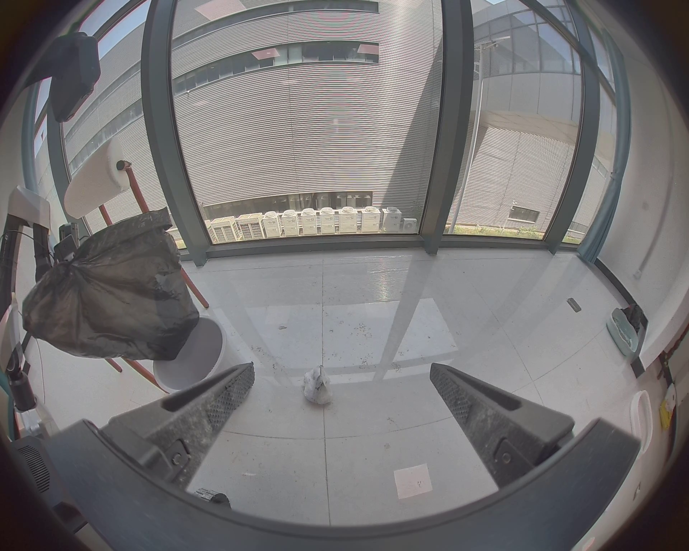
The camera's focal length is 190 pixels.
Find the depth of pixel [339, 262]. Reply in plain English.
The z-distance from the camera to pixel [339, 262] is 110.9 cm.
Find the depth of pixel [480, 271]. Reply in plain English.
The z-distance from the camera to pixel [480, 271] is 104.7 cm.
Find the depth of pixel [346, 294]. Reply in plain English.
The z-distance from the camera to pixel [346, 294] is 91.5 cm.
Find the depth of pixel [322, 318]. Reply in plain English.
The z-distance from the camera to pixel [322, 318] is 80.8 cm.
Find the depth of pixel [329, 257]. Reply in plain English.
The z-distance from the camera to pixel [329, 257] is 115.1 cm.
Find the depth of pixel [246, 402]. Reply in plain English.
The z-distance from the camera to pixel [246, 402] is 52.2 cm.
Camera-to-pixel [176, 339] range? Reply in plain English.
The picture puts pixel [176, 339] at a depth of 40.9 cm.
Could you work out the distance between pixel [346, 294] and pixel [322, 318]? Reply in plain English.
The actual distance between pixel [346, 294] and pixel [322, 318] is close to 17.8 cm.
